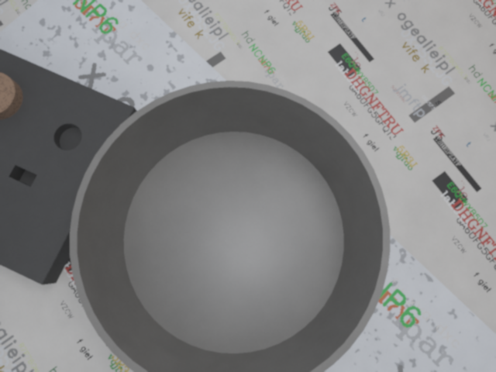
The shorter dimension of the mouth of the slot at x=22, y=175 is 1 cm.
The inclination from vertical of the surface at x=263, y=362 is 8 deg.
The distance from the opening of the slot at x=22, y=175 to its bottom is 2 cm.
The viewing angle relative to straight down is 10 deg.
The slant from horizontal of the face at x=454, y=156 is 0 deg.
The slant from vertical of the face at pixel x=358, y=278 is 5 deg.
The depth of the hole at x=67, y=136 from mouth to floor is 1 cm.
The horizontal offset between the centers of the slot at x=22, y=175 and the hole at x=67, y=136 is 5 cm.
